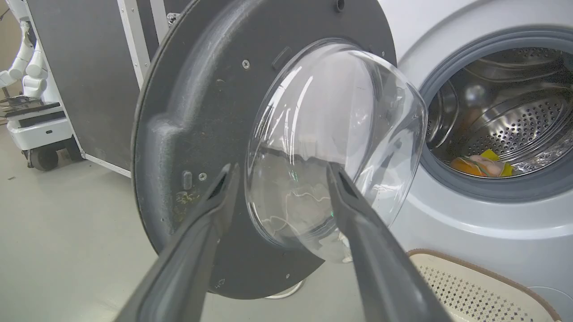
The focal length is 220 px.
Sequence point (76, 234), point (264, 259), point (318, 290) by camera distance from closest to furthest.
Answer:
point (264, 259)
point (318, 290)
point (76, 234)

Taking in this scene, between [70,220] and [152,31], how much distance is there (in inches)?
36.77

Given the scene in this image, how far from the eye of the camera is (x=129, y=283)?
2.148 ft

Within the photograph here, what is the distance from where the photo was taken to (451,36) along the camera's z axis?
399 millimetres

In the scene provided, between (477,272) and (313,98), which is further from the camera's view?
(477,272)

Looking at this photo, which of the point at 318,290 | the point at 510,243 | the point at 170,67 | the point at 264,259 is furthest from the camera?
the point at 318,290

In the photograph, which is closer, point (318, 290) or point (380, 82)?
point (380, 82)

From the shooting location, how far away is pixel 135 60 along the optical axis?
0.622m

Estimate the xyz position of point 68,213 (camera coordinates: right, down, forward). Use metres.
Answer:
(-1.029, 0.278, 0.994)

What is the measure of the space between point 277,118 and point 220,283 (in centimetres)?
17.8

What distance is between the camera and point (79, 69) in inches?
32.61

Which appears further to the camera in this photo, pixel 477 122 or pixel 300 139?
pixel 477 122

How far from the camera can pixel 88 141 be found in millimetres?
1030

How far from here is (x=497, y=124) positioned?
26.58 inches

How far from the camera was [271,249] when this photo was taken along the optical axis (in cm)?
26.5

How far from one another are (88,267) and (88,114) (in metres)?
0.633

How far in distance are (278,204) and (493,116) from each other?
83.5 cm

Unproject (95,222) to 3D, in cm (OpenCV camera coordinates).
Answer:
(-83.0, 29.4, 92.5)

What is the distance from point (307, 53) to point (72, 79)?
1.168 meters

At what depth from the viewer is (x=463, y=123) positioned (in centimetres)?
74.7

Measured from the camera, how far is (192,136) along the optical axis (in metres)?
0.174

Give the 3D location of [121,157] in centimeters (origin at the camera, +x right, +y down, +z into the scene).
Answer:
(-68.2, 0.8, 89.7)

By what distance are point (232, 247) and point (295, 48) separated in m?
0.212
